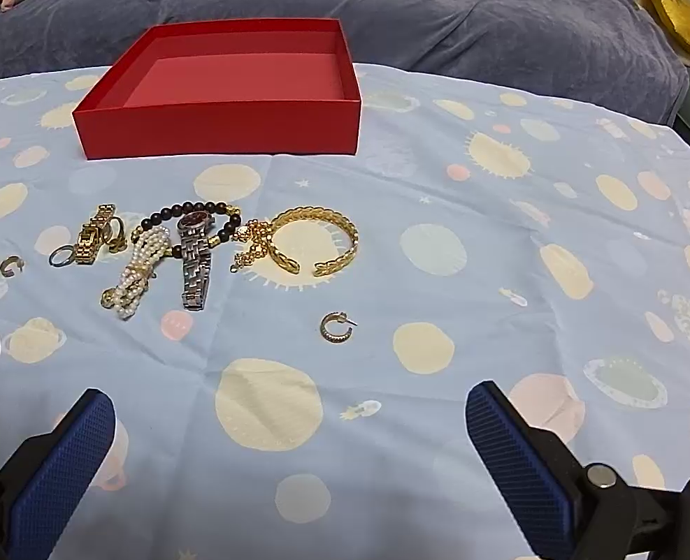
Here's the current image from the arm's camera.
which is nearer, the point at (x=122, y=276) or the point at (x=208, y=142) Looks like the point at (x=122, y=276).
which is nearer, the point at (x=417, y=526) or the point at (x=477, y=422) Looks like the point at (x=477, y=422).
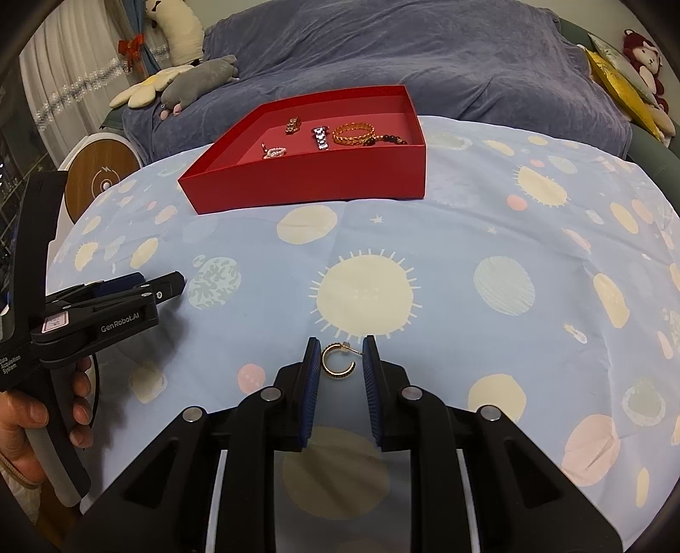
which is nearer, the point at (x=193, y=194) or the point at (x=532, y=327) Looks like the point at (x=532, y=327).
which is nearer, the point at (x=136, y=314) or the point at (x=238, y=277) Looks like the point at (x=136, y=314).
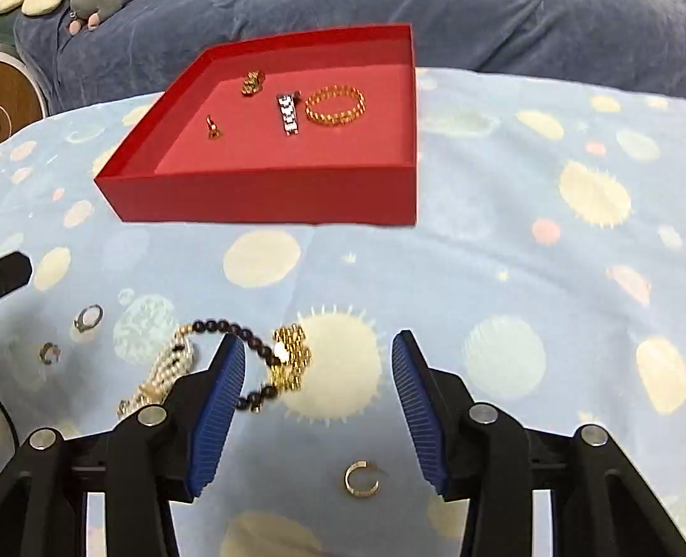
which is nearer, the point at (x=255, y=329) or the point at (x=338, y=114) Looks like the point at (x=255, y=329).
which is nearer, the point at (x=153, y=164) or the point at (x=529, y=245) Looks like the point at (x=529, y=245).
